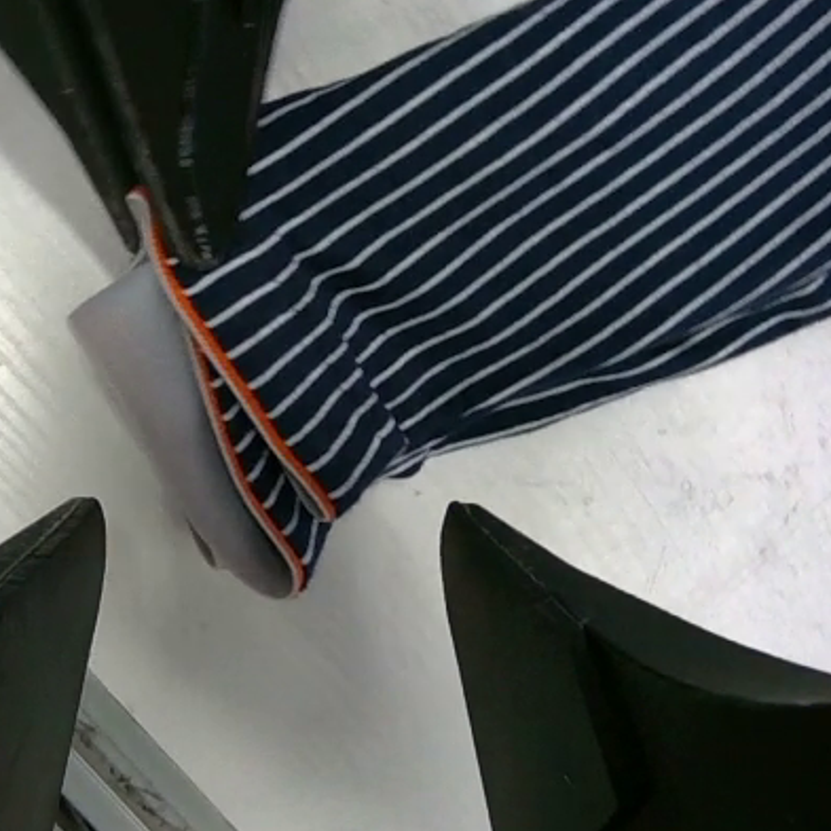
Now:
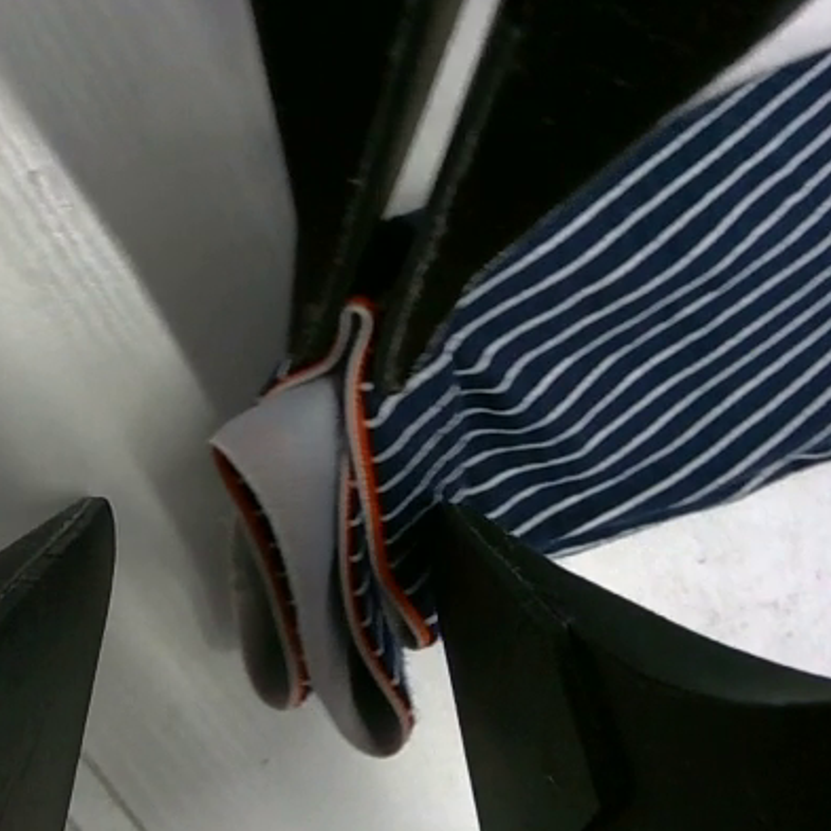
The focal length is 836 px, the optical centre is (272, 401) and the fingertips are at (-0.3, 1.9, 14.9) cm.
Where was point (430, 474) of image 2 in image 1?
[298, 348]
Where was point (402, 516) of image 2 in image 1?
[274, 387]
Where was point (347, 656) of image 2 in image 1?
[234, 504]
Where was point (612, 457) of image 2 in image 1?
[517, 324]
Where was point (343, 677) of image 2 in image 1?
[230, 522]
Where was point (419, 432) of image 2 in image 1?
[258, 304]
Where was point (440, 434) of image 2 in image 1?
[295, 310]
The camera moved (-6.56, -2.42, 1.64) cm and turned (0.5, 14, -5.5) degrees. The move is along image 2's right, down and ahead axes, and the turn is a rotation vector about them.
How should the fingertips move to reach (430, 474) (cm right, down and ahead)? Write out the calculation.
Same point in image 1: (298, 348)
Lens distortion: small
With the camera's turn undone = (298, 348) rotated by (-0.5, -14, 5.5) degrees = (96, 347)
Parallax in x = 96 − 430 = -334 px
Pixels from centre = 96 − 272 = -176 px
Depth = (focal length × move right − pixels from centre × move ahead) / parallax = (836 × (-6.56) − (-176) × 1.64) / (-334) = (-5484.16 − (-288.64)) / (-334) = -5195.52 / (-334) = 15.6 cm
Right of the camera = (x − centre x) × depth / focal length = (430 − 272) × 15.6 / 836 = 2.9 cm
Down from the camera = (y − centre y) × depth / focal length = (474 − 401) × 15.6 / 836 = 1.4 cm
Offset = (right, down, depth) − fingertips = (2.9, 1.4, 15.6) − (-0.3, 1.9, 14.9) = (3.2, -0.5, 0.7) cm
Would closing now pinch that exact spot? maybe
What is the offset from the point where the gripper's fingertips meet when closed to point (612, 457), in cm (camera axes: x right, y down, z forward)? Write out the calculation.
Same point in image 1: (517, 324)
Lens distortion: small
With the camera's turn undone = (517, 324) rotated by (-0.5, -14, 5.5) degrees = (312, 348)
Parallax in x = 312 − 612 = -300 px
Pixels from centre = 312 − 272 = 40 px
Depth = (focal length × move right − pixels from centre × move ahead) / parallax = (836 × (-6.56) − 40 × 1.64) / (-300) = (-5484.16 − 65.6) / (-300) = -5549.76 / (-300) = 18.5 cm
Right of the camera = (x − centre x) × depth / focal length = (612 − 272) × 18.5 / 836 = 7.5 cm
Down from the camera = (y − centre y) × depth / focal length = (457 − 401) × 18.5 / 836 = 1.2 cm
Offset = (right, down, depth) − fingertips = (7.5, 1.2, 18.5) − (-0.3, 1.9, 14.9) = (7.8, -0.7, 3.6) cm
Would closing now pinch that exact spot? no
